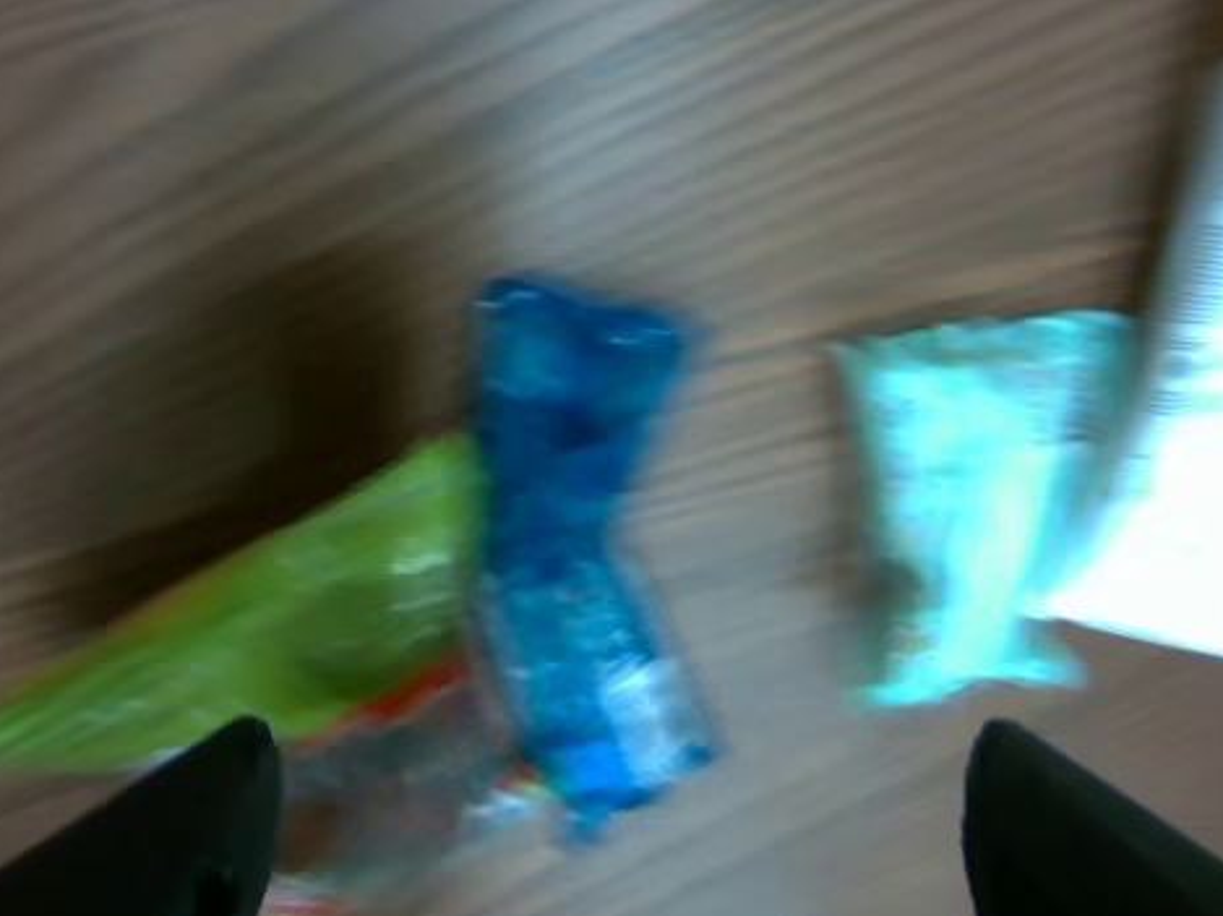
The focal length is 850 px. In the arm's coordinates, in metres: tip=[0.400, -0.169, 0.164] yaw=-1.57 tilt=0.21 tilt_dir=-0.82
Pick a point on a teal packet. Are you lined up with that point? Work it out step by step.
Teal packet: pixel (981, 395)
Where the gripper would land: (525, 436)
Error right in the image: about 0.130 m
Error up in the image: about 0.008 m
Image right, in the arm's axes = (cos(yaw), sin(yaw)) = (cos(-1.57), sin(-1.57)) = (0.001, -1.000)
Image up, in the arm's axes = (-sin(yaw), cos(yaw)) = (1.000, 0.001)
Move = error right * image right + error up * image up = 0.130 * (0.001, -1.000) + 0.008 * (1.000, 0.001) = (0.008, -0.130) m
Target = tip + move = (0.400, -0.169) + (0.008, -0.130) = (0.408, -0.299) m
Distance to move = sqrt(0.008^2 + (-0.130)^2) = 0.130 m
Lined up (within 0.02 m)? 0.130 >= 0.02, so no
